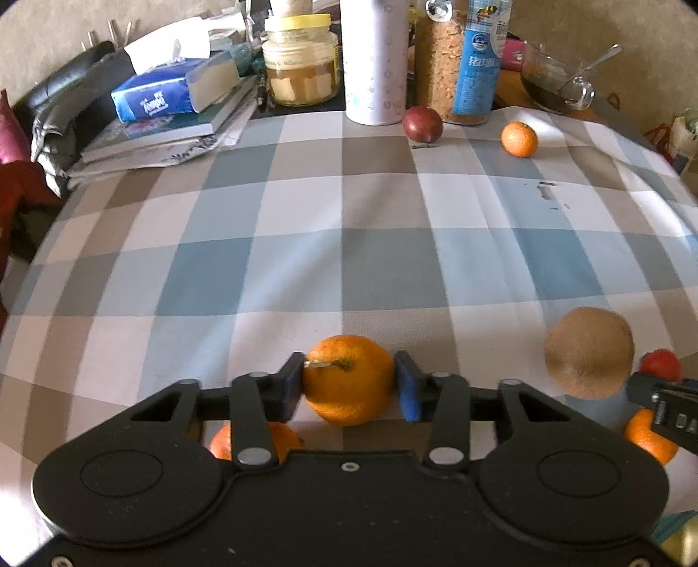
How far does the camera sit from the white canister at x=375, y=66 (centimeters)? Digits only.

25.4

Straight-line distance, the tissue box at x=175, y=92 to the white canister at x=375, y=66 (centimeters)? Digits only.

23.6

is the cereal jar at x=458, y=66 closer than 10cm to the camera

no

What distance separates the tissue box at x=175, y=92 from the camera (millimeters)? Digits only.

293

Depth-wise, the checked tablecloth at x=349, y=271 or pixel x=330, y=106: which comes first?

checked tablecloth at x=349, y=271

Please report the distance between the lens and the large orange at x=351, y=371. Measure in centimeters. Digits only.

12.4

